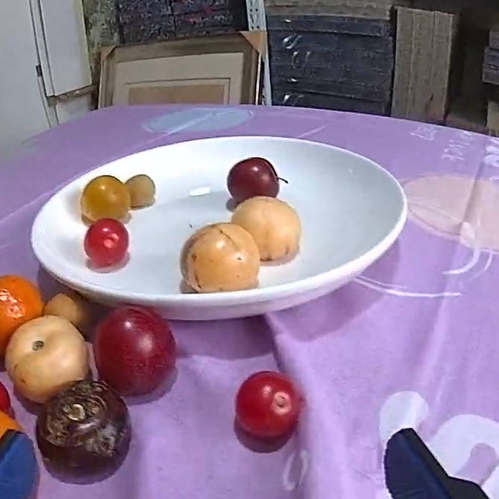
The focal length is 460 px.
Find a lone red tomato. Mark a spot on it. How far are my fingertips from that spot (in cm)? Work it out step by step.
Where the fingertips would meet: at (212, 436), depth ≈ 12.9 cm
Lone red tomato: at (268, 404), depth ≈ 17.7 cm
Forward = object depth − fingertip depth = 17.7 − 12.9 = 4.8 cm
Right of the fingertips ≈ 2.3 cm
Down from the fingertips ≈ 0.1 cm
Straight-line distance = √(forward² + right² + down²) = √(4.8² + 2.3² + 0.1²) = 5.3 cm
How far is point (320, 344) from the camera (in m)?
0.228
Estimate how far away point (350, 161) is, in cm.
34.1
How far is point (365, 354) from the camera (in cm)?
21.9
